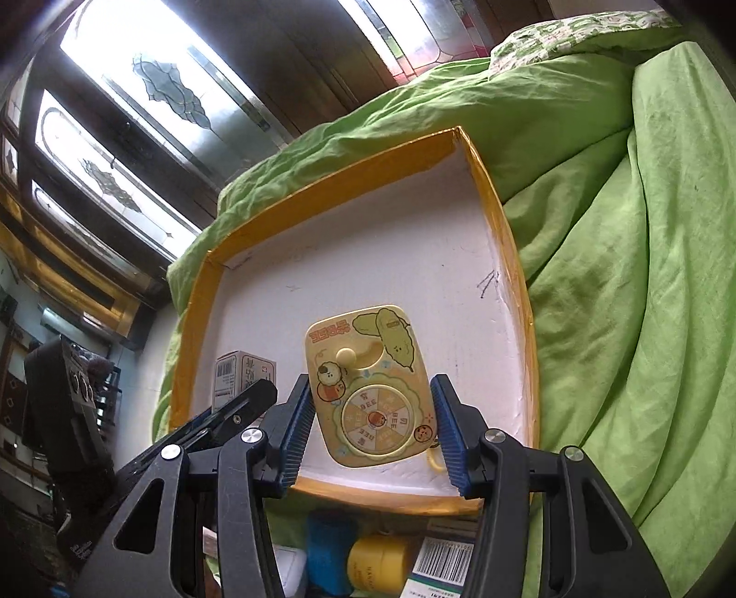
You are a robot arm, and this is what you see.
the surface at (485, 202) → the surface at (273, 166) length	39.4 centimeters.
white box position in the image	(240, 374)
depth to the surface at (201, 115)	73.4 centimeters.
camera range to the cream toy panel	10.3 centimeters.
